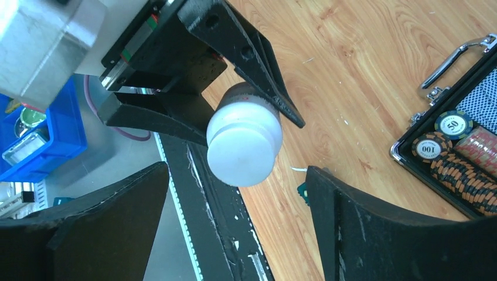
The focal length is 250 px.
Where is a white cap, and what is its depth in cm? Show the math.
Location: (242, 151)
Opposite edges: (209, 143), (274, 165)
Span in pixels = √((274 − 209)² + (165 − 143)²) = 69 px
Actual span ≈ 3.8 cm
Depth = focal length × actual span ÷ span in pixels = 250 × 3.8 ÷ 69 = 13.8 cm
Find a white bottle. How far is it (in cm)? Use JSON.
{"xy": [244, 129], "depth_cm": 13.6}
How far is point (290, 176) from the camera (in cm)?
41.7
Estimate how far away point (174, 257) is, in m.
0.455
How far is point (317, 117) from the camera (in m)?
0.422
